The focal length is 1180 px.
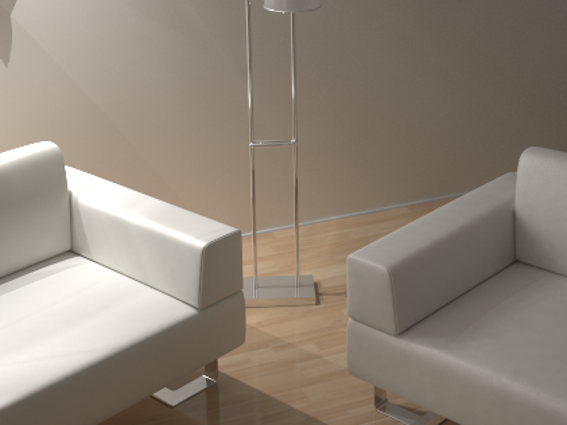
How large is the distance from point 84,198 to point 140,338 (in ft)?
2.12

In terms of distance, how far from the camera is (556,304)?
3.54 m

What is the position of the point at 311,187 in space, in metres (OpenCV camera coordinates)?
(0.12, -0.11, 5.05)

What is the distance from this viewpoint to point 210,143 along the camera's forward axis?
4.79 meters

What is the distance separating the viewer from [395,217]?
515 centimetres

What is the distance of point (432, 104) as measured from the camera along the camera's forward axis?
5.13 m

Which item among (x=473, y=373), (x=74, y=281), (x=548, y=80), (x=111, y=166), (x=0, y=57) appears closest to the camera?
(x=473, y=373)

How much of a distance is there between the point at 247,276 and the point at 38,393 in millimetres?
1537

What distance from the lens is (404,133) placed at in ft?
16.8

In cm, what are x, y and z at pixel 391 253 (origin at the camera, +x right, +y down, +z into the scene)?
(31, 11, 346)

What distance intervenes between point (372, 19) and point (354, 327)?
175cm

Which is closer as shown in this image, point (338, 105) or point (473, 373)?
point (473, 373)

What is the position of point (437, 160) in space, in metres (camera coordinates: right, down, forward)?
(0.68, -0.23, 5.24)

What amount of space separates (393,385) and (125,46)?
69.7 inches

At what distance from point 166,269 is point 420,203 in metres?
1.89

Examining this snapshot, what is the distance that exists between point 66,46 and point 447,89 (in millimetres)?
1697

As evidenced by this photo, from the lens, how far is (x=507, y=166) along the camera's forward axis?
540cm

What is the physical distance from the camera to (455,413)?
3360mm

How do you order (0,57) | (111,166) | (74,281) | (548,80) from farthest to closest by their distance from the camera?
(548,80), (111,166), (0,57), (74,281)

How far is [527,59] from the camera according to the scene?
206 inches

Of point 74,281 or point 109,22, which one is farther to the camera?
point 109,22

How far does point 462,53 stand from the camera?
5097 mm

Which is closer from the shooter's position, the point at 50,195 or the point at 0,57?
the point at 50,195
